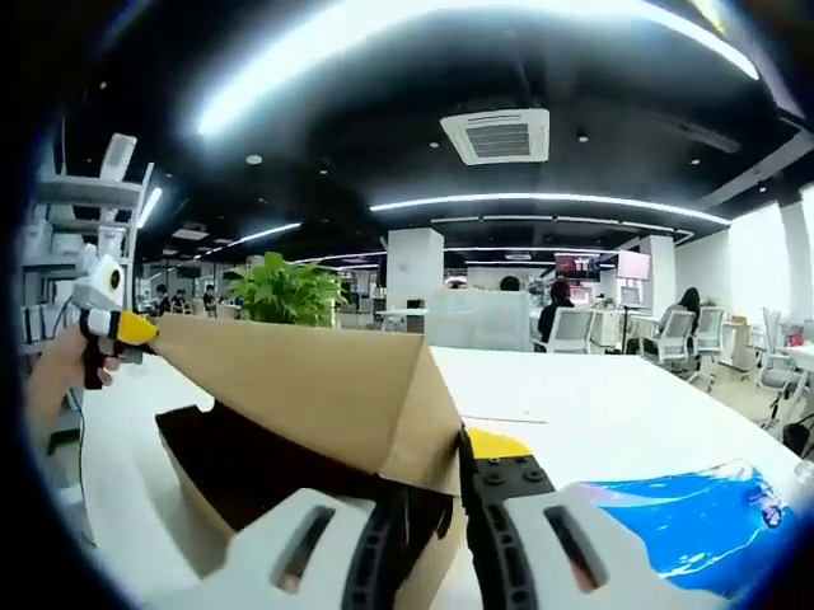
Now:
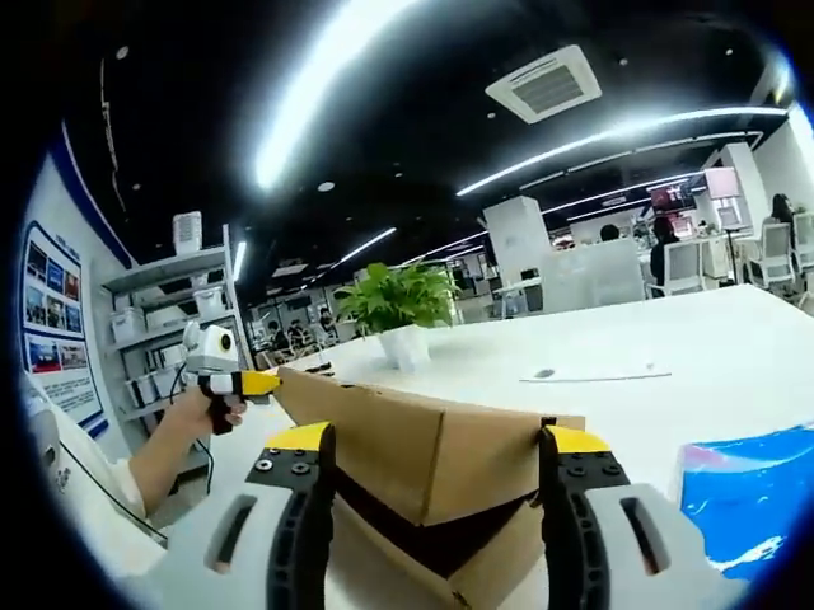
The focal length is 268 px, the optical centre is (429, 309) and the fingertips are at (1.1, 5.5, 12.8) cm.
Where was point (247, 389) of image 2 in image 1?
[122, 334]
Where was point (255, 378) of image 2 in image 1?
[132, 322]
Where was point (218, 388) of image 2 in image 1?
[95, 326]
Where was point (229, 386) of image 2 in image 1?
[106, 327]
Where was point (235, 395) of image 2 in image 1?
[110, 340]
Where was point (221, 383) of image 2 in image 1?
[99, 320]
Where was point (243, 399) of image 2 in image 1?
[117, 350]
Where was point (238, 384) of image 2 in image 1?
[115, 326]
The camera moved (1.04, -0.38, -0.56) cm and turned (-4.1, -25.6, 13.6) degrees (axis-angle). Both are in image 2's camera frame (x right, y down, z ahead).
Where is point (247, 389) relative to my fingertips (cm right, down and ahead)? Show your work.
Match in image 1: (122, 334)
Lens distortion: too large to triangulate
Depth ≈ 22.8 cm
Right of the camera ≈ -19.4 cm
Down from the camera ≈ 8.5 cm
Offset = (right, down, depth) − fingertips = (-19.4, 8.5, 22.8) − (1.1, 5.5, 12.8) = (-20.5, 3.0, 10.0) cm
Between the fingers? no
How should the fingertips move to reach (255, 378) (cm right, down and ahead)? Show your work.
Match in image 1: (132, 322)
Lens distortion: too large to triangulate
Depth ≈ 23.1 cm
Right of the camera ≈ -18.3 cm
Down from the camera ≈ 7.2 cm
Offset = (right, down, depth) − fingertips = (-18.3, 7.2, 23.1) − (1.1, 5.5, 12.8) = (-19.4, 1.7, 10.3) cm
Between the fingers? no
